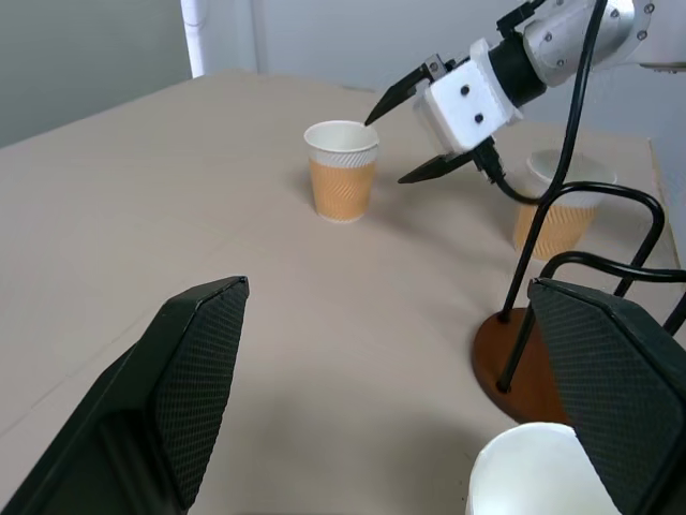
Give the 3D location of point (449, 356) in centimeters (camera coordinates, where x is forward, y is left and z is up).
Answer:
(29.9, -7.5, -6.9)

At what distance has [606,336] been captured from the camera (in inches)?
2.94

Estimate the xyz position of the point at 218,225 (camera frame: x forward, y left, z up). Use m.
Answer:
(0.419, 0.124, 0.033)

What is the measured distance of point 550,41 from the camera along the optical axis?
0.883 feet

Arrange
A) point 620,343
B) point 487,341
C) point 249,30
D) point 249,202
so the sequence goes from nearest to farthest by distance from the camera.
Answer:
point 620,343
point 487,341
point 249,202
point 249,30

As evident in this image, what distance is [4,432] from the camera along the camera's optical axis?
10.01 inches

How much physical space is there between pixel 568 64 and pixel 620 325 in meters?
0.265

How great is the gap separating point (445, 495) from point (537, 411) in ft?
0.258

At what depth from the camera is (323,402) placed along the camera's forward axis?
26.9 cm

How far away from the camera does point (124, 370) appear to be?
0.063m

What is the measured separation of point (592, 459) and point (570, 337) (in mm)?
23

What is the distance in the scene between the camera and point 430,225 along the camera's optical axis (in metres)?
0.419

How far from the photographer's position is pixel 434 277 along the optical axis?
1.193ft

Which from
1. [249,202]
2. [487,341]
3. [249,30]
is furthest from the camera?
[249,30]

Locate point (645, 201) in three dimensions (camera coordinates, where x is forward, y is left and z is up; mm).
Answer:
(247, -179, 34)

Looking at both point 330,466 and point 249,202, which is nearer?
point 330,466

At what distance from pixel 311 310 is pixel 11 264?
278 mm

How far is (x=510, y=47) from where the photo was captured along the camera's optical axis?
28.4 centimetres

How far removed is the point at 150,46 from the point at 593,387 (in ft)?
3.209

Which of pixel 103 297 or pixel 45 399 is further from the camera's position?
pixel 103 297

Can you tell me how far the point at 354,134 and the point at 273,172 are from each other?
131mm

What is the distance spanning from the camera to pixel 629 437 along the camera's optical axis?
2.69 inches

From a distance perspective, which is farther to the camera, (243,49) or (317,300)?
(243,49)
